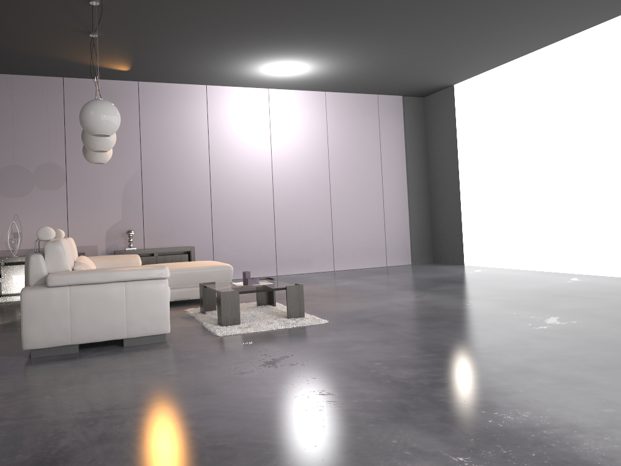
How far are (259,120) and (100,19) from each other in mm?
3331

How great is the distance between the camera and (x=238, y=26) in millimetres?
5920

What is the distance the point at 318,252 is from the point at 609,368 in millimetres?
6311

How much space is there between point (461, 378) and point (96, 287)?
7.94 feet

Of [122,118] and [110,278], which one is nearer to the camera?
[110,278]

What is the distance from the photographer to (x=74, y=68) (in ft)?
23.3

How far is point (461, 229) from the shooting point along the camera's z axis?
8.91 m

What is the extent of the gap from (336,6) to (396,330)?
3.42m

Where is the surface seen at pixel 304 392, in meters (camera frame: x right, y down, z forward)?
(-0.03, 0.86, 2.49)

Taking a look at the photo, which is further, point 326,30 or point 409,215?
point 409,215

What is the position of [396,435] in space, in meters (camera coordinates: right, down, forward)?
(0.31, 0.83, 1.93)

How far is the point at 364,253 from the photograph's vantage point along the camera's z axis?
912cm

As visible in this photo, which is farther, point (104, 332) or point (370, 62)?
point (370, 62)

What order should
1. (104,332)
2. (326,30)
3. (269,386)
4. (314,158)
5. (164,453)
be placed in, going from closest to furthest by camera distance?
(164,453) < (269,386) < (104,332) < (326,30) < (314,158)

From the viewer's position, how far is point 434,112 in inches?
374

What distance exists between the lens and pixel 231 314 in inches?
167

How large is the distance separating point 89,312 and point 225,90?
17.7 feet

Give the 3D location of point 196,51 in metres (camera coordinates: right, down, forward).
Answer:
(-1.41, -1.93, 6.67)

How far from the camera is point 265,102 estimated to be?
8.59m

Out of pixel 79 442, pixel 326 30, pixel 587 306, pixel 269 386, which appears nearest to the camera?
pixel 79 442

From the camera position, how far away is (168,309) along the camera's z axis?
3779 millimetres

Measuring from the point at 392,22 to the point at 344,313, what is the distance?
3.34 m

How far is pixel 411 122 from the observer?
9638 millimetres
